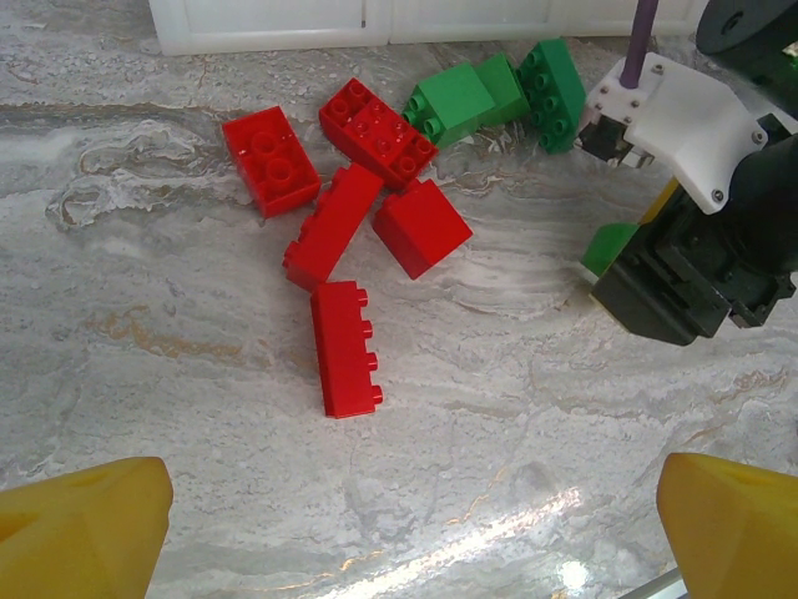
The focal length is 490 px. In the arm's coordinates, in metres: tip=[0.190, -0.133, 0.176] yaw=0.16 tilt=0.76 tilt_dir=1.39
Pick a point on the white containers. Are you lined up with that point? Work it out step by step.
White containers: pixel (268, 25)
Going straight down, the gripper lands at: (315, 450)
Error right in the image ≈ -0.038 m
Error up in the image ≈ 0.212 m
Image right, in the arm's axes = (cos(yaw), sin(yaw)) = (cos(0.16), sin(0.16)) = (0.987, 0.159)
Image up, in the arm's axes = (-sin(yaw), cos(yaw)) = (-0.159, 0.987)
Move = error right × image right + error up × image up = -0.038 × (0.987, 0.159) + 0.212 × (-0.159, 0.987) = (-0.071, 0.203) m
Goal = tip + move = (0.190, -0.133) + (-0.071, 0.203) = (0.119, 0.070) m
Length of the move = √((-0.071)² + 0.203²) = 0.215 m
Lined up (within 0.02 m)? 0.215 ≥ 0.02, so no
